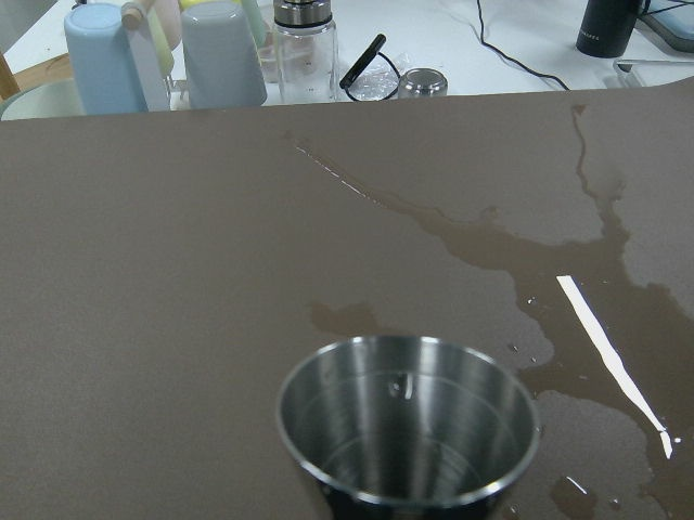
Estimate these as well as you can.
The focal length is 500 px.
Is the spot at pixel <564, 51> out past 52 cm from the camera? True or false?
True.

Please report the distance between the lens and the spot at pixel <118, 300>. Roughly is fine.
28 cm.

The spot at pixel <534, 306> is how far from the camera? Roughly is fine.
That's 27 cm.

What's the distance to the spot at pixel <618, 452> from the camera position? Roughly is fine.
Its depth is about 21 cm.

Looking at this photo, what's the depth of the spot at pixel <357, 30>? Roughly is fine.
Estimated at 82 cm.

